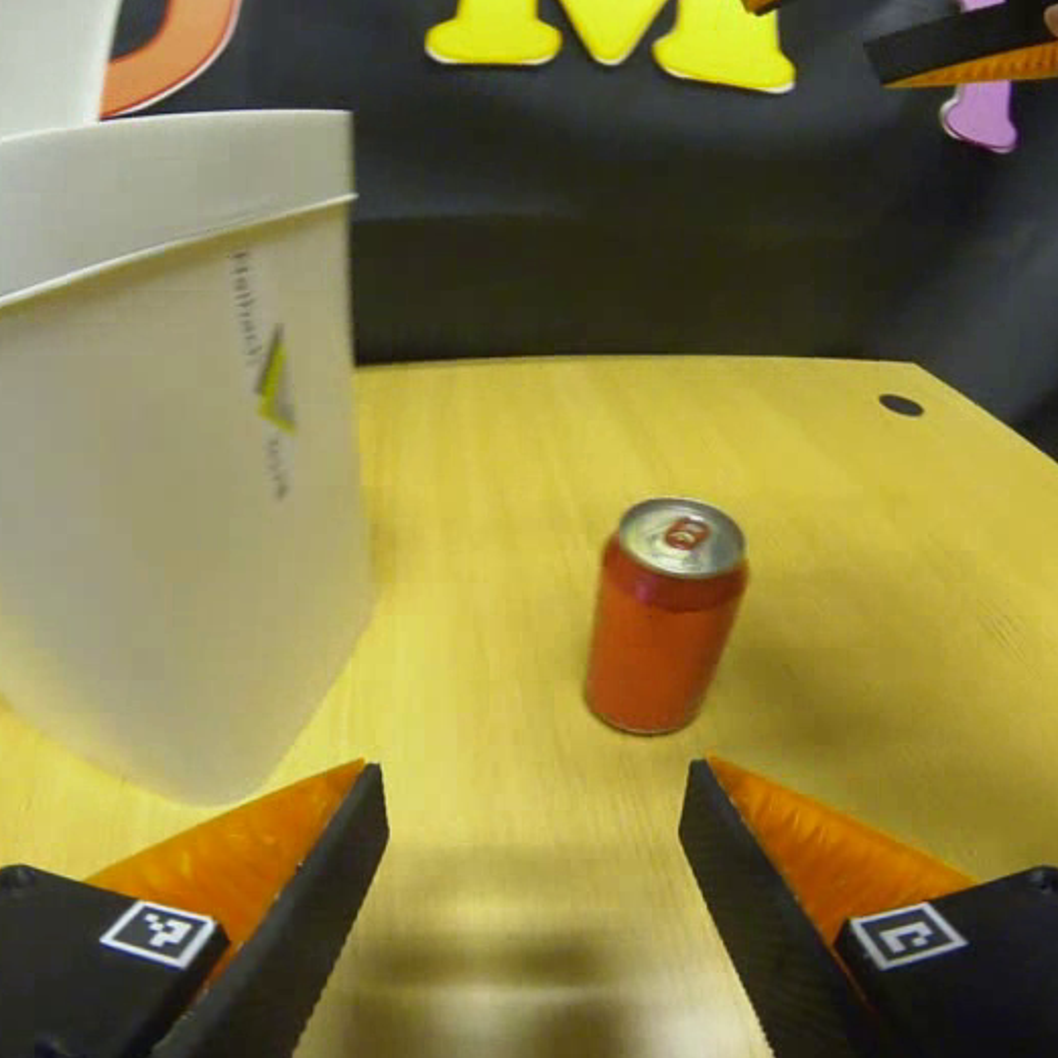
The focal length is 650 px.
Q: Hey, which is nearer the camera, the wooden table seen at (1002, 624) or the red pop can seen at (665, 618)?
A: red pop can
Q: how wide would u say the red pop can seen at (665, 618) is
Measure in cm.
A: 5.5
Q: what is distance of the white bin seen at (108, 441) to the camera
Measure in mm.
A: 141
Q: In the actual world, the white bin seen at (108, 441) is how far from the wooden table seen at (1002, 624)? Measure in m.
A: 0.484
